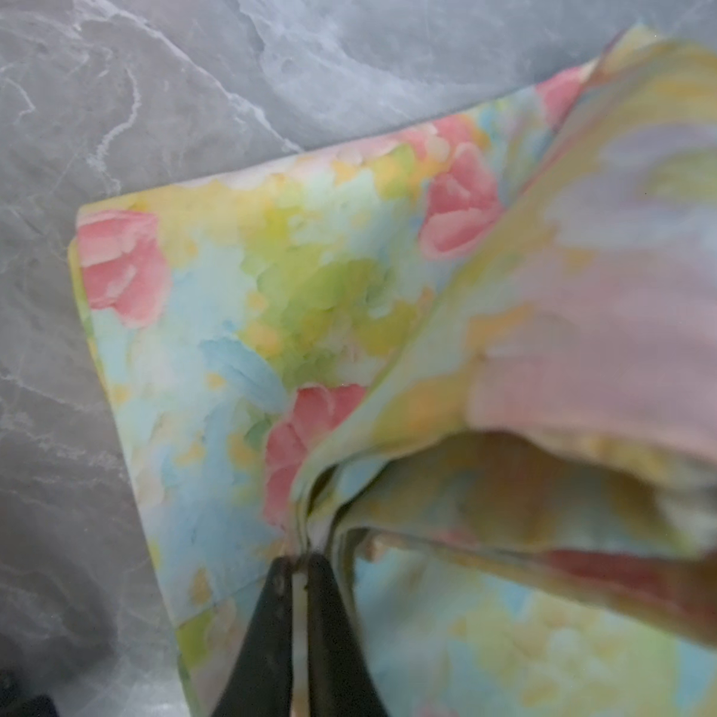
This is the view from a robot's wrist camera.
Tell me how the hand must move, in its own frame, to be at the floral skirt near (236, 311). (Unit: mm) 17mm left, 43mm up and 49mm forward to reach the floral skirt near (236, 311).
